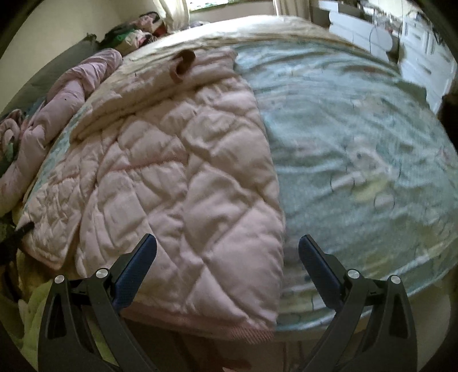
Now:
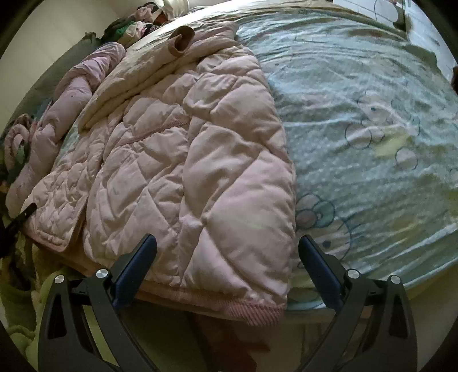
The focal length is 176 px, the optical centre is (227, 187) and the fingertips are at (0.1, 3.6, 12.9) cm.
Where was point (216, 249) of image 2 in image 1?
[218, 286]
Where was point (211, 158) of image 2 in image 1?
[213, 203]
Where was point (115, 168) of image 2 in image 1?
[112, 195]
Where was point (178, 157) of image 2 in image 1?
[178, 195]
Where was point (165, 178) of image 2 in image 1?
[165, 214]
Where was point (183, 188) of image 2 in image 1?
[184, 227]
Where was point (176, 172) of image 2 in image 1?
[176, 209]
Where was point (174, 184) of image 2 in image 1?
[175, 221]
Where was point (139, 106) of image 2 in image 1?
[135, 130]
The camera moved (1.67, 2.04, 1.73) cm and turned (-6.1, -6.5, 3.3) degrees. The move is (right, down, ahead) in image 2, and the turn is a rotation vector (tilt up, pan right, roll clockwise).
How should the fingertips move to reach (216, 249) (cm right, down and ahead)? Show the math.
Same point in image 1: (218, 286)
Lens distortion: large, but it has little effect on this depth
Corrected for the turn = (218, 286) rotated by (6.1, 6.5, -3.3) degrees = (243, 263)
Disparity in x = 243 - 216 = 27 px
Pixels from centre = 243 - 227 = 16 px
Depth = (focal length * move right - pixels from centre * move ahead) / disparity = (176 * 1.67 - 16 * 1.73) / 27 = (293.92 - 27.68) / 27 = 266.24 / 27 = 9.9 cm
Right of the camera ~ -0.7 cm
Down from the camera ~ 3.6 cm
Offset = (right, down, depth) - fingertips = (-0.7, 3.6, 9.9) - (0.1, 3.6, 12.9) = (-0.8, 0.0, -3.0) cm
Would the fingertips close on that exact spot? maybe
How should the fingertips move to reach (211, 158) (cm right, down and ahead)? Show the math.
Same point in image 1: (213, 203)
Lens distortion: small
Corrected for the turn = (213, 203) rotated by (6.1, 6.5, -3.3) degrees = (233, 184)
Disparity in y = 184 - 158 = 26 px
Pixels from centre = 184 - 187 = -3 px
Depth = (focal length * move down - pixels from centre * move ahead) / disparity = (176 * 2.04 - (-3) * 1.73) / 26 = (359.04 - (-5.19)) / 26 = 364.23 / 26 = 14.0 cm
Right of the camera = (x - centre x) * depth / focal length = (211 - 227) * 14.0 / 176 = -1.3 cm
Down from the camera = (y - centre y) * depth / focal length = (158 - 187) * 14.0 / 176 = -2.3 cm
Offset = (right, down, depth) - fingertips = (-1.3, -2.3, 14.0) - (0.1, 3.6, 12.9) = (-1.4, -5.9, 1.1) cm
Would the fingertips close on that exact spot? no
